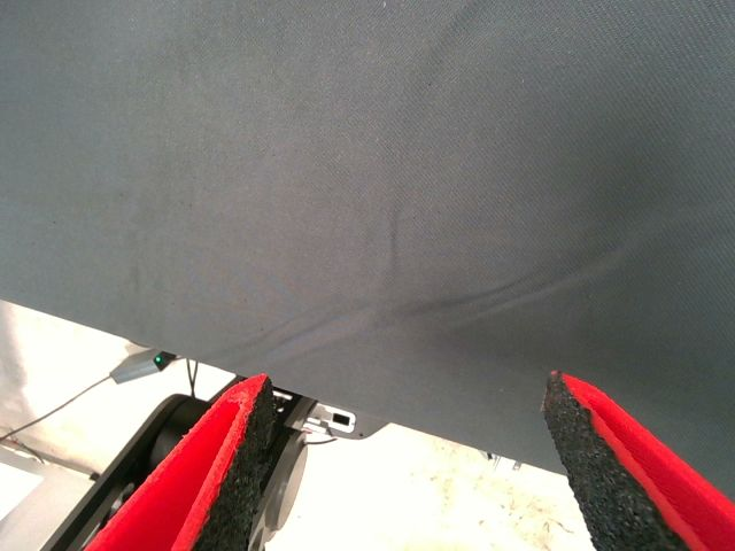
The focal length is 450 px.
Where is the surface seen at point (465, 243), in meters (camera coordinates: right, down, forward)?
(0.035, -0.015, 0.163)

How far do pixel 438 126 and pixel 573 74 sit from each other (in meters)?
0.043

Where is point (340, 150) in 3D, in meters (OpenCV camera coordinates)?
(-0.011, -0.048, 0.159)

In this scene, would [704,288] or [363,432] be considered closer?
[704,288]

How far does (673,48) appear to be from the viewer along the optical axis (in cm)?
12.5

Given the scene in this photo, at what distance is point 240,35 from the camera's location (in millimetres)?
149

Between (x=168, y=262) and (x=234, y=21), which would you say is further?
(x=168, y=262)

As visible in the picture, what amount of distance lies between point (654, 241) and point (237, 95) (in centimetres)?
15.3

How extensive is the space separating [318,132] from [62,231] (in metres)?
0.135

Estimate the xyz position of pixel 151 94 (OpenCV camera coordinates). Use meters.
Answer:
(-0.083, -0.071, 0.165)

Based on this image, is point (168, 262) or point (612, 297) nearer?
point (612, 297)

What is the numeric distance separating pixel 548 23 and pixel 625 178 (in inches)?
2.12

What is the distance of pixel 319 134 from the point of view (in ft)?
0.518

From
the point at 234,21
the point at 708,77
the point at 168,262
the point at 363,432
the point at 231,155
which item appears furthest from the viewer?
the point at 363,432

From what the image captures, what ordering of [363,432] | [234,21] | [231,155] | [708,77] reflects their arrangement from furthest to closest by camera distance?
[363,432] → [231,155] → [234,21] → [708,77]

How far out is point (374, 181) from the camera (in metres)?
0.161

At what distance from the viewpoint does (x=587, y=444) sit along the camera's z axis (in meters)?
0.081

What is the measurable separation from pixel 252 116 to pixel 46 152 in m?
0.098

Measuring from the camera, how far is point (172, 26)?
0.152m

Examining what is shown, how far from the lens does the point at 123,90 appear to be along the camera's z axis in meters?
0.166

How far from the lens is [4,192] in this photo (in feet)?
0.656

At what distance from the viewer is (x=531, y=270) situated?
162 millimetres

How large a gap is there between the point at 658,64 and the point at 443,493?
1.510 metres
